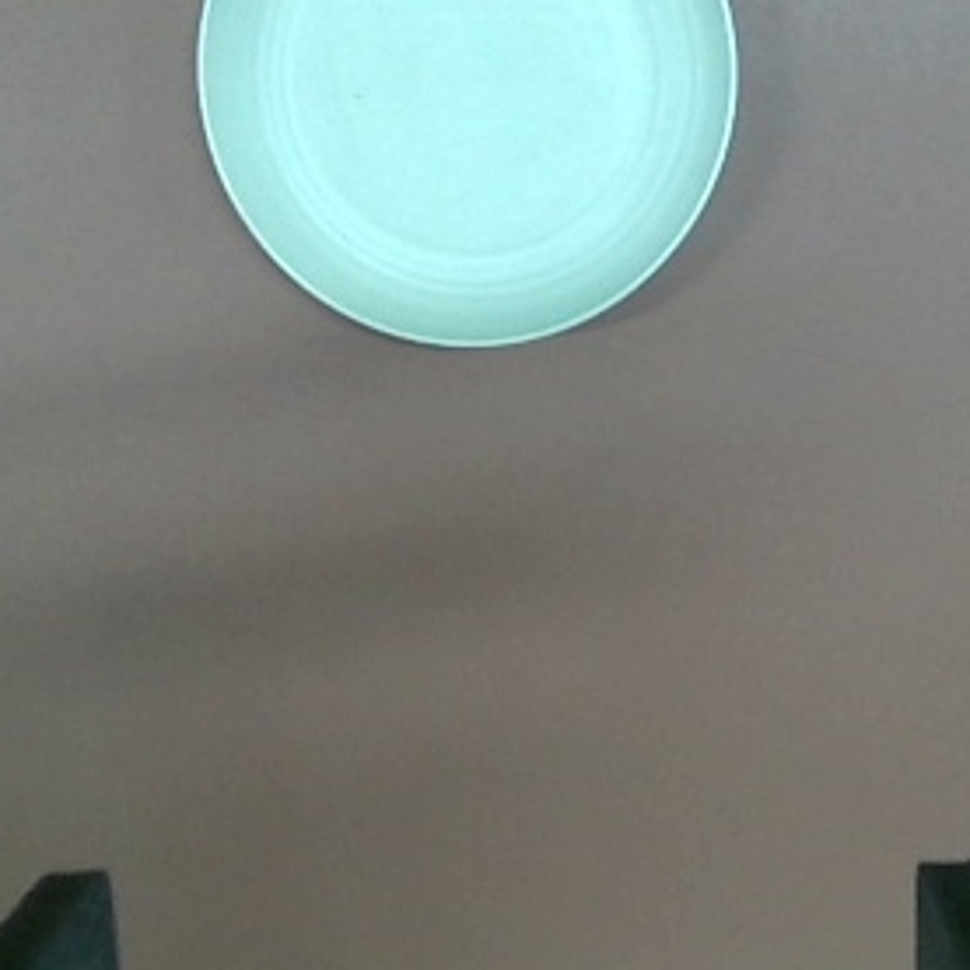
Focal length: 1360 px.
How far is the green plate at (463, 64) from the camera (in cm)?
56.9
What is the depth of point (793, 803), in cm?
65.4
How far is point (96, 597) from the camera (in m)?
0.644
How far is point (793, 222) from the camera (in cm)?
59.3
